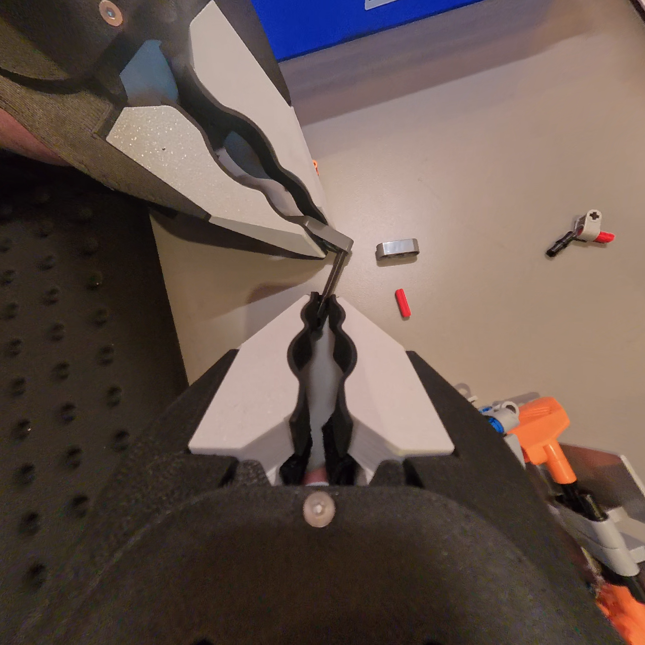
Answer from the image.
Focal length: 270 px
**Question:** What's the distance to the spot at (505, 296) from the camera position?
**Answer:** 5.9 inches.

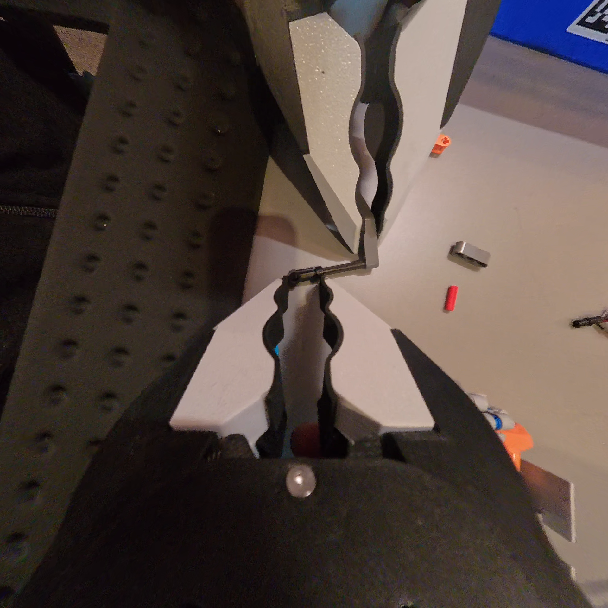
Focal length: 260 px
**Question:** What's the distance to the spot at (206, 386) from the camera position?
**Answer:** 2.8 inches.

